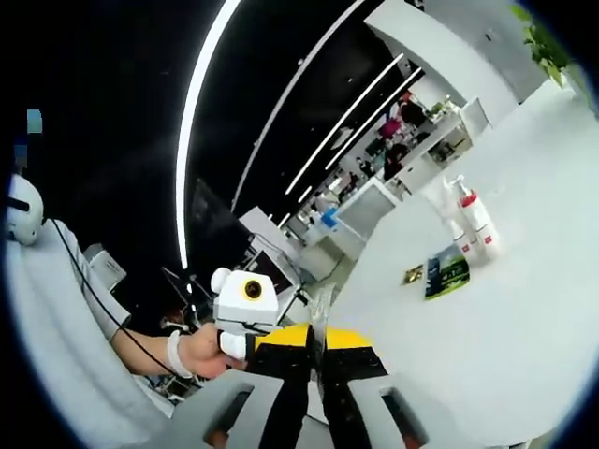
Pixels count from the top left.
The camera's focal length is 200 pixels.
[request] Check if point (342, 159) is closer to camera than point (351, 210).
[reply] no
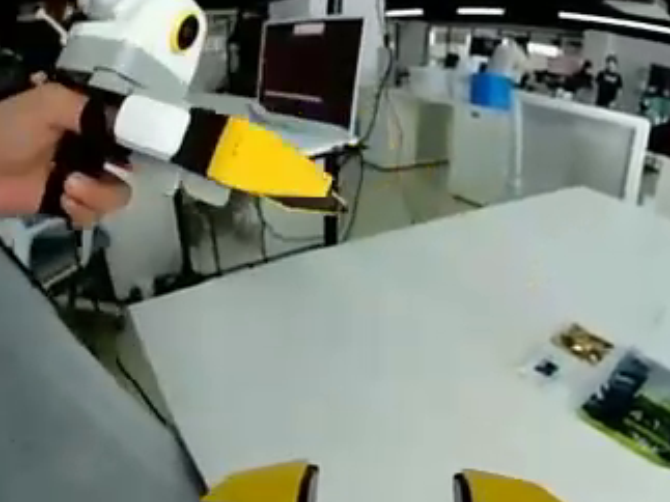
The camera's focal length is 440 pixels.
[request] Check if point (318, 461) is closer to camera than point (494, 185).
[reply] yes
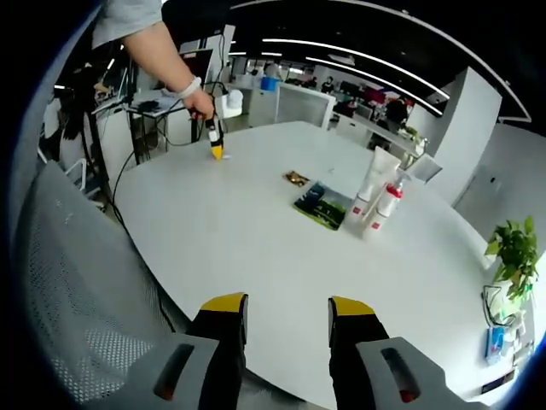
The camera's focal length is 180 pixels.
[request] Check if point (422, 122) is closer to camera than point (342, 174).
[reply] no
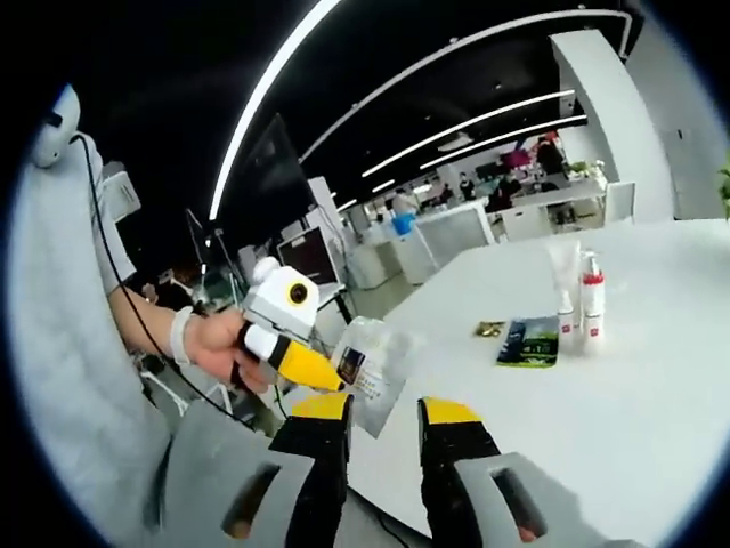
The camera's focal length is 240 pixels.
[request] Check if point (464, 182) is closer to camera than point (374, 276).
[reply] no
